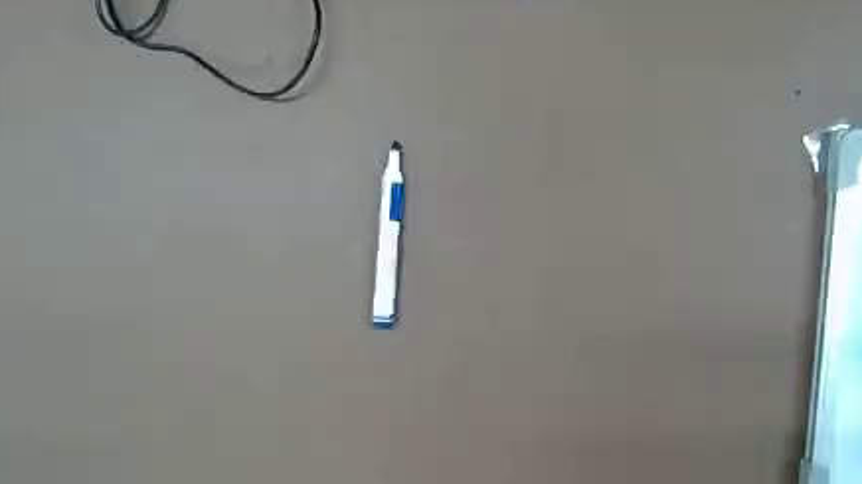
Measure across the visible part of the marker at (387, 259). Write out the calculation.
Real size ≈ 13.5 cm
Edges: (383, 327), (394, 143)
Size in the image = √((394 - 383)² + (327 - 143)²) = 184 px
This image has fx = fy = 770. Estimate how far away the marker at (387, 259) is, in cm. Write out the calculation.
Depth = focal length × real size / size in the image = 770 × 13.5 / 184 = 56.5 cm
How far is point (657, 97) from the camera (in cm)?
55.9
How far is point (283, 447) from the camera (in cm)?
58.9
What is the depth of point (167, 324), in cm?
57.9
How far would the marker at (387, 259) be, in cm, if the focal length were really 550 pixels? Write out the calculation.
Depth = focal length × real size / size in the image = 550 × 13.5 / 184 = 40.4 cm
